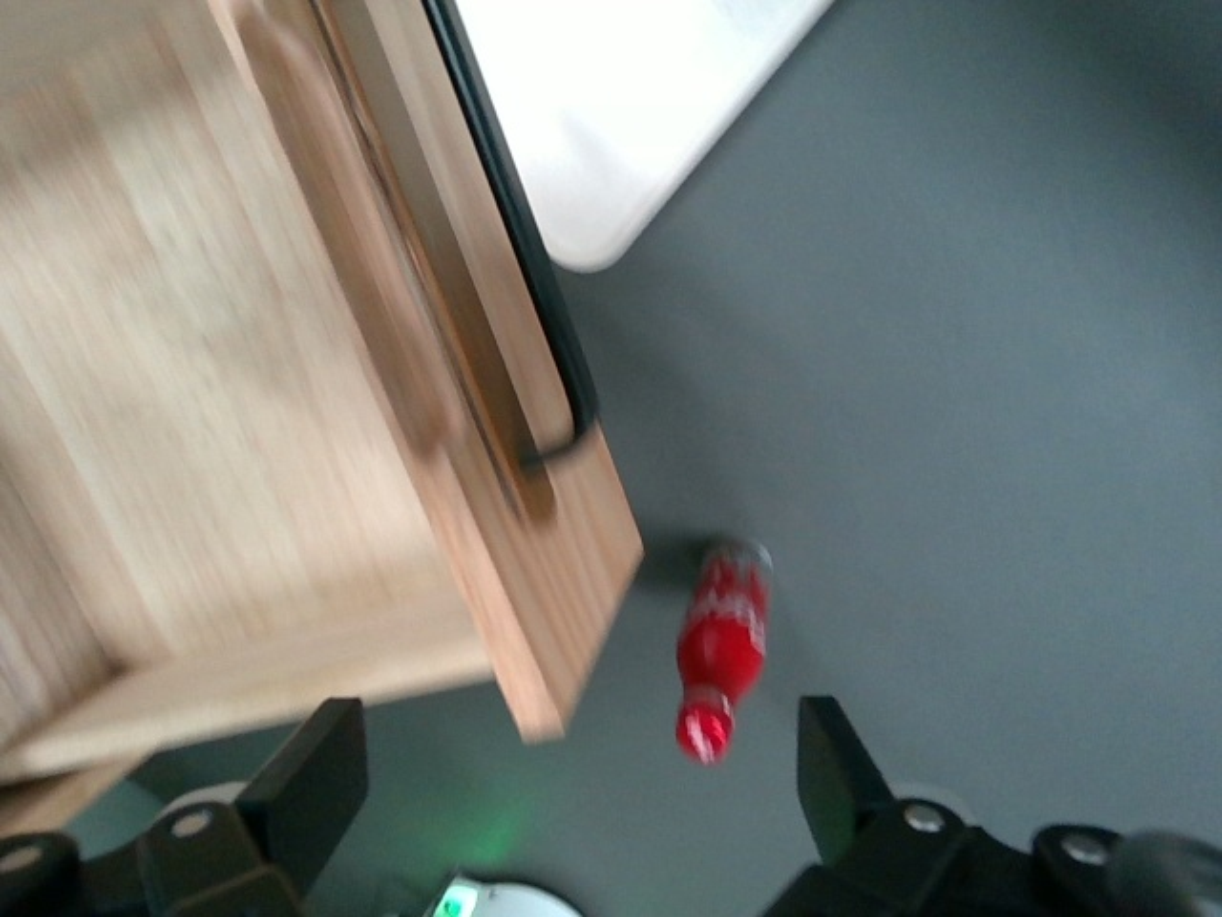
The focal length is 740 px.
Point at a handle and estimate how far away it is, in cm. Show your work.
Pixel: (388, 297)
Edge pixels: (323, 236), (382, 211)
Apparent size = √((382 − 323)² + (236 − 211)²) = 64 px
Actual size ≈ 1.8 cm
Distance = focal length × actual size ÷ apparent size = 740 × 1.8 ÷ 64 = 20.8 cm
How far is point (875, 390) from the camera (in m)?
0.48
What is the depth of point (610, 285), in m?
0.49
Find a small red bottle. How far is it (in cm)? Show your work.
Pixel: (722, 631)
Edge pixels: (679, 650), (764, 656)
Apparent size = √((764 − 679)² + (656 − 650)²) = 85 px
Actual size ≈ 5.1 cm
Distance = focal length × actual size ÷ apparent size = 740 × 5.1 ÷ 85 = 44.4 cm
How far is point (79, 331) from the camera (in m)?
0.34
